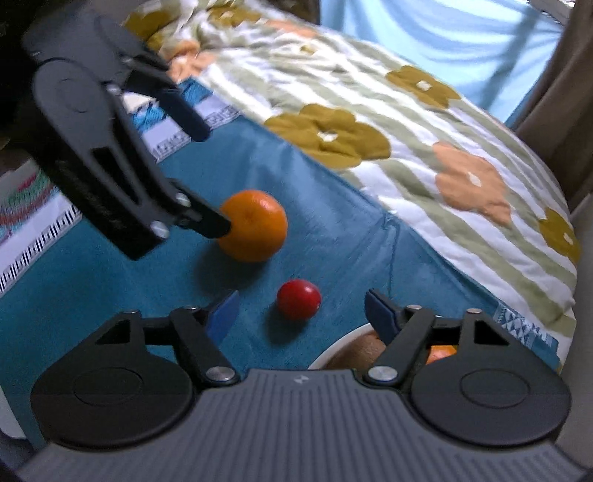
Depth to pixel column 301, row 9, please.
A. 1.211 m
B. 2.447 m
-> A
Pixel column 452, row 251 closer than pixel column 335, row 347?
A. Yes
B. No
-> B
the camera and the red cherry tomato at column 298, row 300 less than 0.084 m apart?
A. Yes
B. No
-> B
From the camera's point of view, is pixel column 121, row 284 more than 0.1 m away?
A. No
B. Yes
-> B
